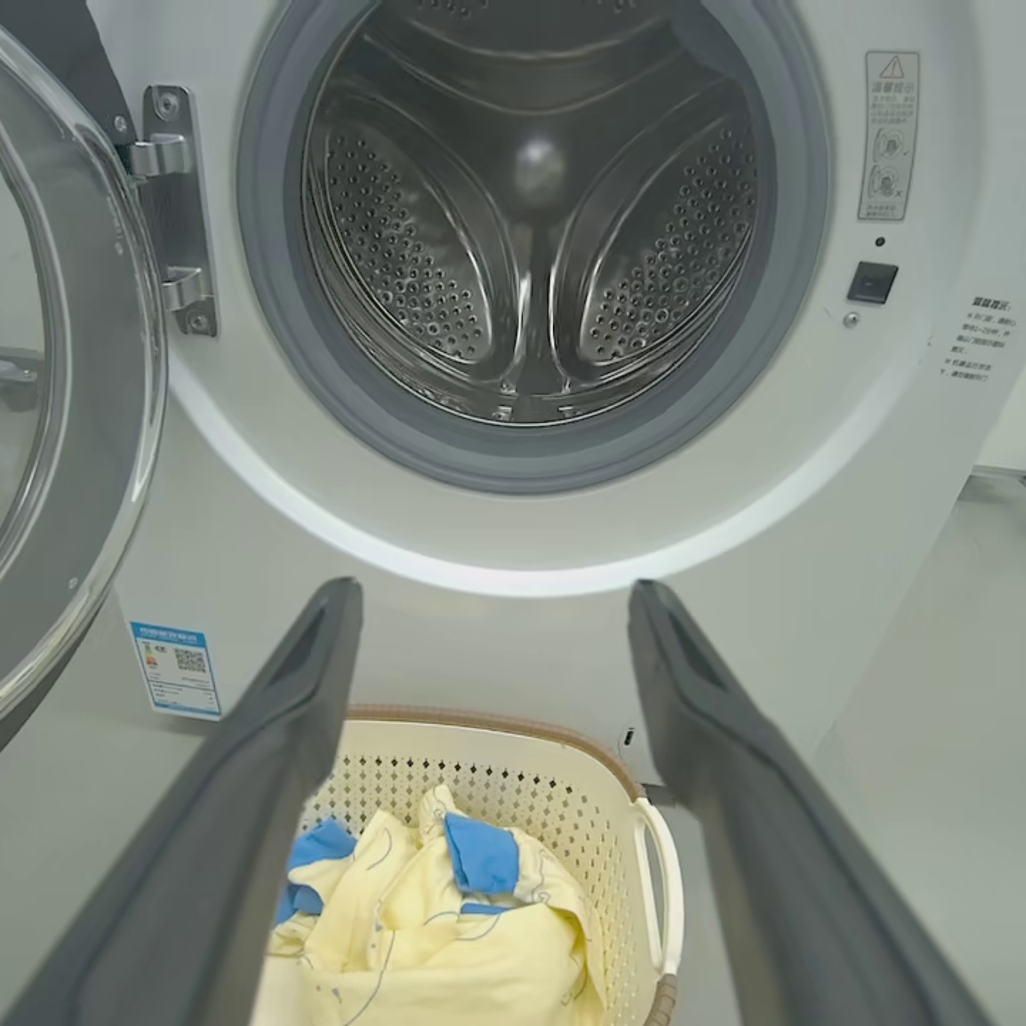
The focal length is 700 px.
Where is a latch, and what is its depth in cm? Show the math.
Pixel: (160, 158)
Edge pixels: (152, 87), (181, 329)
Apparent size = √((181 − 152)² + (329 − 87)²) = 244 px
True size ≈ 13.4 cm
Distance from the camera = focal length × true size ÷ apparent size = 700 × 13.4 ÷ 244 = 38.4 cm
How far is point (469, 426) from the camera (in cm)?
48.0
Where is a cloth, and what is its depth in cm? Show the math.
Pixel: (426, 952)
Edge pixels: (322, 906), (592, 906)
Apparent size = 592 − 322 = 270 px
True size ≈ 18.1 cm
Distance from the camera = focal length × true size ÷ apparent size = 700 × 18.1 ÷ 270 = 46.9 cm
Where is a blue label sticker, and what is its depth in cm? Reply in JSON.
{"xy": [173, 650], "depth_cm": 58.2}
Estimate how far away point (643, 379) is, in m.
0.457
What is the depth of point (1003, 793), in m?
0.667
